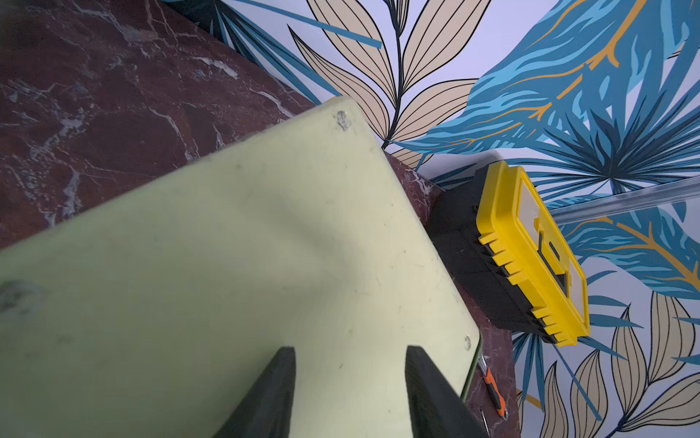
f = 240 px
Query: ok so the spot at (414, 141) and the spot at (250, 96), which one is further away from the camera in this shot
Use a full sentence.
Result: Measured from the camera, the farther of the spot at (414, 141) and the spot at (250, 96) is the spot at (414, 141).
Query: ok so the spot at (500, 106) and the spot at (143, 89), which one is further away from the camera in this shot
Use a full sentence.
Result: Measured from the camera, the farther of the spot at (500, 106) and the spot at (143, 89) is the spot at (500, 106).
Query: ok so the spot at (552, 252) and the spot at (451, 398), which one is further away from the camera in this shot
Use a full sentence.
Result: Measured from the camera, the farther of the spot at (552, 252) and the spot at (451, 398) is the spot at (552, 252).
